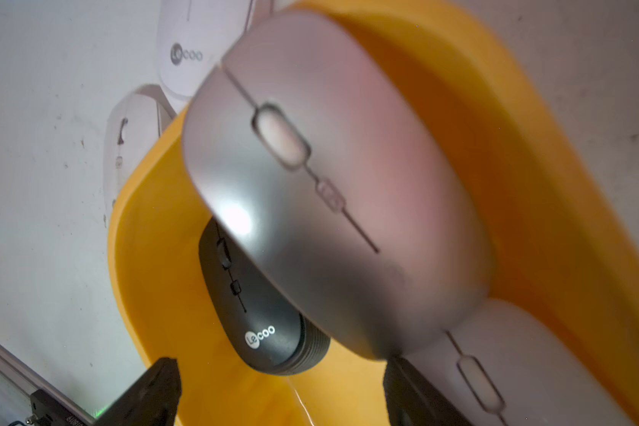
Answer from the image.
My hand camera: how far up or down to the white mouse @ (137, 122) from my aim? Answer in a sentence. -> According to the wrist camera, the white mouse @ (137, 122) sits relative to the claw's center line at 2.8 inches up.
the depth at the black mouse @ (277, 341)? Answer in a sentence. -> The black mouse @ (277, 341) is at a depth of 5.4 inches.
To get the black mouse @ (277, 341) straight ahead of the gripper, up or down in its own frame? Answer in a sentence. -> To aim directly at the black mouse @ (277, 341), the end effector must shift, in its own frame, down.
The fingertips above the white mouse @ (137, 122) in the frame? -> No.
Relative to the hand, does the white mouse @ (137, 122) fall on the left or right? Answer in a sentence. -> Compared with the jaws, the white mouse @ (137, 122) is off to the left.
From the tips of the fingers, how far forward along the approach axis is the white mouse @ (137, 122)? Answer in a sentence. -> Along where the gripper points, the separation between its tips and the white mouse @ (137, 122) is 4.5 inches.
